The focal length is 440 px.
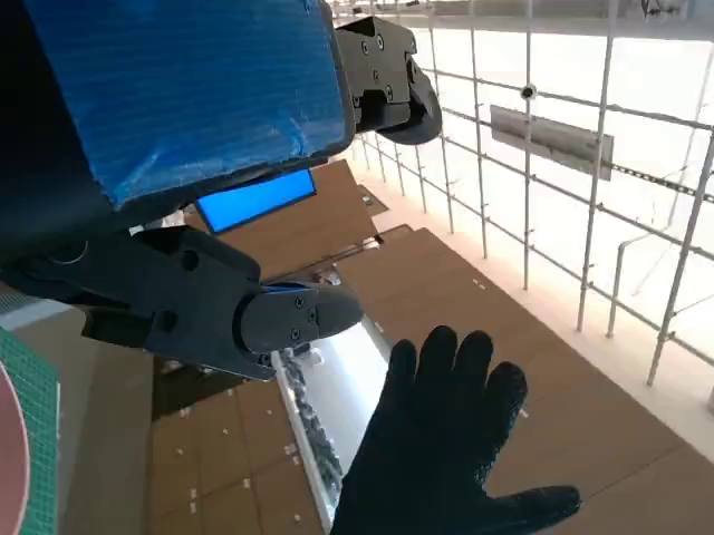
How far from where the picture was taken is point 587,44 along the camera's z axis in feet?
8.943

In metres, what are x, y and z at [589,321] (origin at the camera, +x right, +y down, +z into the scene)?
(1.588, 0.348, 2.949)

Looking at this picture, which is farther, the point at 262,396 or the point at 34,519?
the point at 262,396

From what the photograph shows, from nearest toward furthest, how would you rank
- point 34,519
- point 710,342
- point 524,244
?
point 34,519 → point 710,342 → point 524,244

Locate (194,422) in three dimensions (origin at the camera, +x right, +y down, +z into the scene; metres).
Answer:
(-0.920, 0.874, 2.489)

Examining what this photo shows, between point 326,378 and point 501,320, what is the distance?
112.3cm

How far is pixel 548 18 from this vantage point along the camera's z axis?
278.1cm

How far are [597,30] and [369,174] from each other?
3133mm

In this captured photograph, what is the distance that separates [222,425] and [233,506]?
492mm

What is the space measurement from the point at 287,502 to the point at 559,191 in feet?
9.061

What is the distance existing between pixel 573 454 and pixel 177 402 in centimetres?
215.3

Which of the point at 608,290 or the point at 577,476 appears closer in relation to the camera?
the point at 577,476

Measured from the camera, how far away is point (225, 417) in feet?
8.144

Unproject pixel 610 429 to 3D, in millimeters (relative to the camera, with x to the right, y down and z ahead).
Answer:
(1153, 720, 1957)

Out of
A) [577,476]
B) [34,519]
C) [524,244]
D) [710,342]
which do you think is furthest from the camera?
[524,244]

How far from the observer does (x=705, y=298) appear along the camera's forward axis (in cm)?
251.0

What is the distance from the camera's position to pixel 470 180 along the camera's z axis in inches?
163.48

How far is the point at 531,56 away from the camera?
3104 mm

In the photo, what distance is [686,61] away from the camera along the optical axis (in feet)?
7.432

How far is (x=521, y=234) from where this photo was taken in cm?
370.8

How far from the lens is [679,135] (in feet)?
7.940

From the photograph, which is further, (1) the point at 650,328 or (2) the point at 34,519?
(1) the point at 650,328

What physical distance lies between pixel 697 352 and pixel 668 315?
24.8cm
